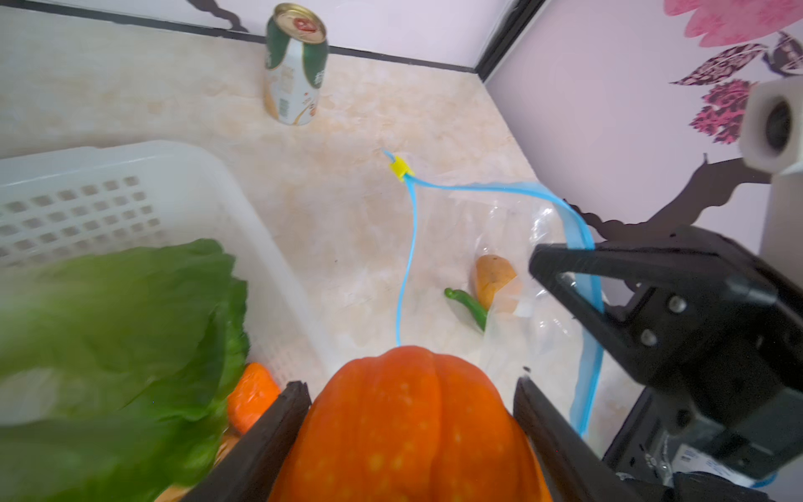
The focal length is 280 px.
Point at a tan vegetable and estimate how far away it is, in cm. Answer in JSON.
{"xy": [494, 272], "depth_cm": 37.4}
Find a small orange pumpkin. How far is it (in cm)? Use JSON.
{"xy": [411, 433], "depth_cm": 6.2}
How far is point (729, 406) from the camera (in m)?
0.118
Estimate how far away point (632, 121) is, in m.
0.524
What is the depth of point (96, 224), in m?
0.199
